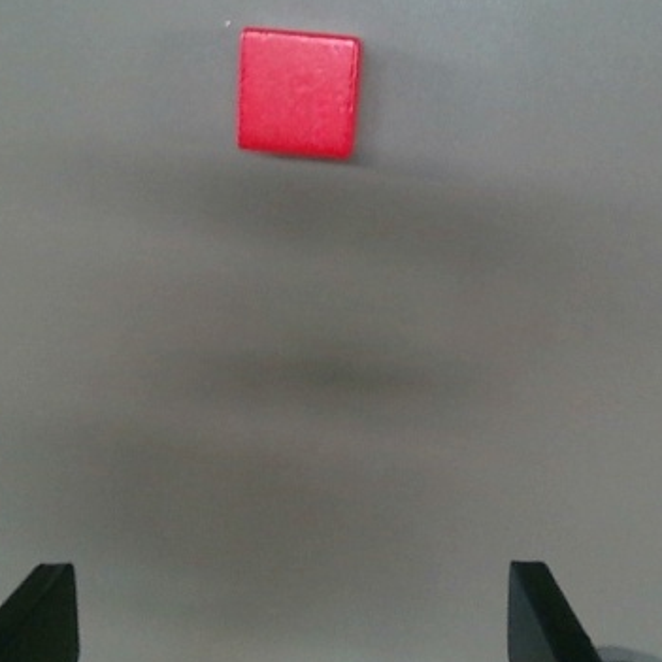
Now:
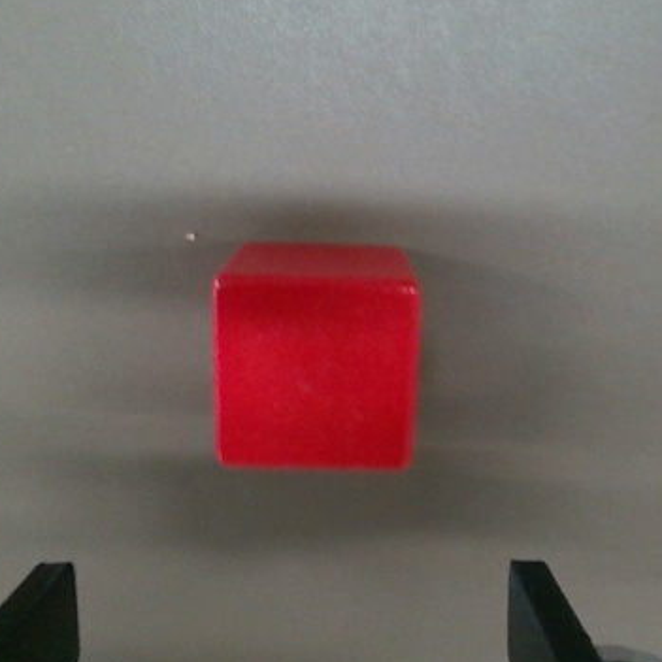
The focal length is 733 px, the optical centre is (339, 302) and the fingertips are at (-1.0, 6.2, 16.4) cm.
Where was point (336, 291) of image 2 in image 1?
[312, 42]
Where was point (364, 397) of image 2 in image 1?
[325, 108]
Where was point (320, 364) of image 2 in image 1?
[300, 86]
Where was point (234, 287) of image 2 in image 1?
[253, 35]
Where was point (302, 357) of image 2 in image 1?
[290, 81]
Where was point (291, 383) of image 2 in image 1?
[282, 97]
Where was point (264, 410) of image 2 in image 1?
[266, 112]
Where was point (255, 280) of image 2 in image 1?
[265, 32]
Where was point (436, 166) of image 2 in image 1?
out of view
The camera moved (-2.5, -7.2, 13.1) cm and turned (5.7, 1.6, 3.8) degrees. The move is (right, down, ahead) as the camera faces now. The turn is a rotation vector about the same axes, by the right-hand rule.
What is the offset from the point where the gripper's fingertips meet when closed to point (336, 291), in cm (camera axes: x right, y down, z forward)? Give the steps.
Same point in image 1: (312, 42)
Lens distortion: small
With the camera's turn undone = (312, 42) rotated by (-5.7, -1.6, -3.8) degrees = (278, 124)
Parallax in y = 124 - 291 = -167 px
Pixels from centre = 124 - 302 = -178 px
Depth = (focal length × move down - pixels from centre × move ahead) / parallax = (733 × (-7.2) - (-178) × 13.1) / (-167) = (-5277.6 - (-2331.8)) / (-167) = -2945.8 / (-167) = 17.6 cm
Right of the camera = (x - centre x) × depth / focal length = (336 - 339) × 17.6 / 733 = -0.1 cm
Down from the camera = (y - centre y) × depth / focal length = (291 - 302) × 17.6 / 733 = -0.3 cm
From the fingertips = (right, down, depth) - fingertips = (-0.1, -0.3, 17.6) - (-1.0, 6.2, 16.4) = (0.9, -6.5, 1.2) cm
Would closing now pinch that exact spot? no
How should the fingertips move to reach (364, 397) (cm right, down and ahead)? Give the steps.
Same point in image 1: (325, 108)
Lens distortion: small
With the camera's turn undone = (325, 108) rotated by (-5.7, -1.6, -3.8) degrees = (295, 186)
Parallax in y = 186 - 397 = -211 px
Pixels from centre = 186 - 302 = -116 px
Depth = (focal length × move down - pixels from centre × move ahead) / parallax = (733 × (-7.2) - (-116) × 13.1) / (-211) = (-5277.6 - (-1519.6)) / (-211) = -3758 / (-211) = 17.8 cm
Right of the camera = (x - centre x) × depth / focal length = (364 - 339) × 17.8 / 733 = 0.6 cm
Down from the camera = (y - centre y) × depth / focal length = (397 - 302) × 17.8 / 733 = 2.3 cm
From the fingertips = (right, down, depth) - fingertips = (0.6, 2.3, 17.8) - (-1.0, 6.2, 16.4) = (1.6, -3.9, 1.4) cm
Would closing now pinch that exact spot? no
